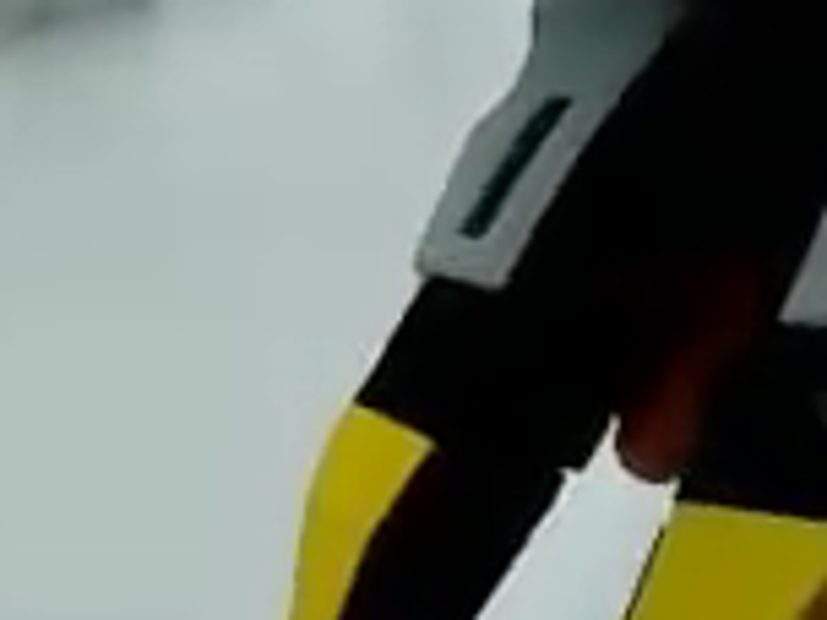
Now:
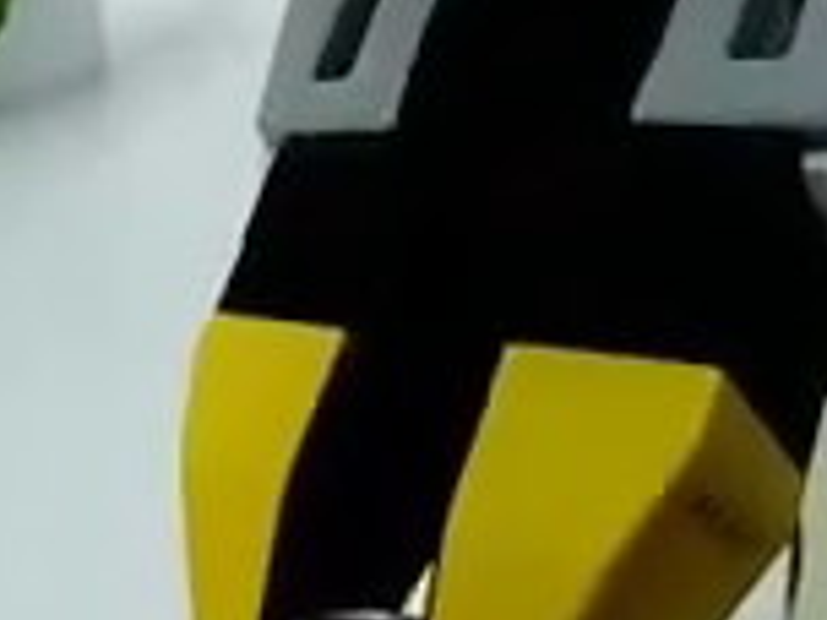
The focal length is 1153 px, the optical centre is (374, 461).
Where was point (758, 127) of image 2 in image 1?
moved
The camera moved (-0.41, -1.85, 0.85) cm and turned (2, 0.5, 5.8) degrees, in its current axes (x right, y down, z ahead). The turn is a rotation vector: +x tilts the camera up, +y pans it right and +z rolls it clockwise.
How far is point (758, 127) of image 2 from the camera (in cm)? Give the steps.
Same point in image 1: it moved, so can't triangulate
Estimated depth: about 9.0 cm
